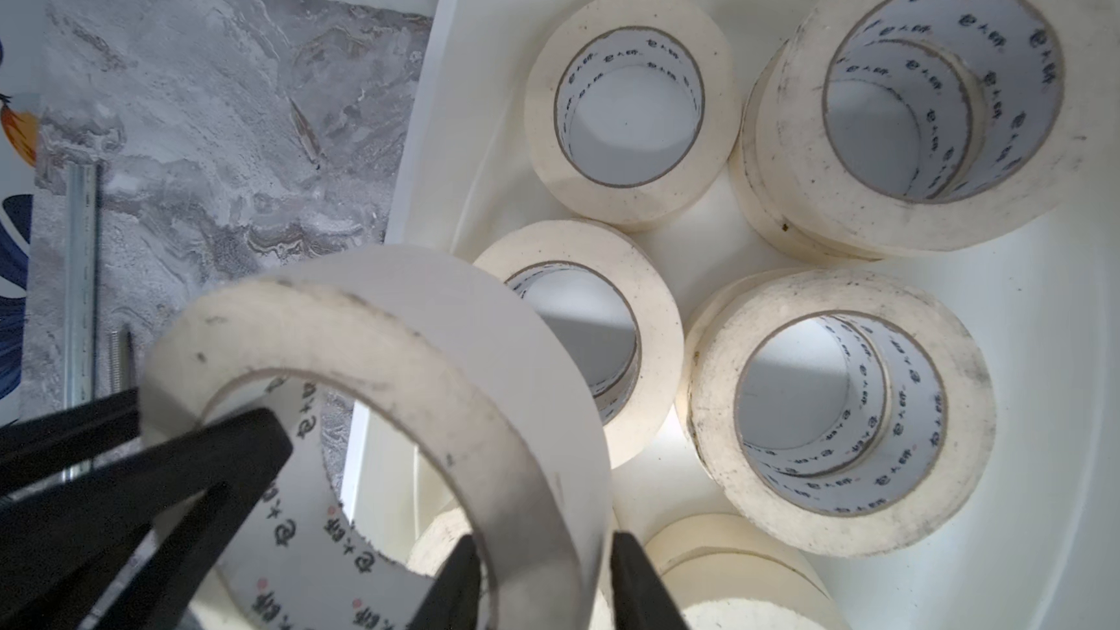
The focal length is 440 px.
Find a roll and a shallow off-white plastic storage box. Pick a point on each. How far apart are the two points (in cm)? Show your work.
Roll: pixel (637, 43), depth: about 25.2 cm
Shallow off-white plastic storage box: pixel (1035, 608), depth: about 20.2 cm
Gap across the image: about 32.3 cm
Depth gap = 25.2 - 20.2 = 5.0 cm
Total distance = sqrt(gap across the image^2 + depth gap^2) = sqrt(32.3^2 + 5.0^2) = 32.7 cm
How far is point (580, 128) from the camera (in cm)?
28.3
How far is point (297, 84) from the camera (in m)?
0.325
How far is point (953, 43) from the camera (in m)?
0.200
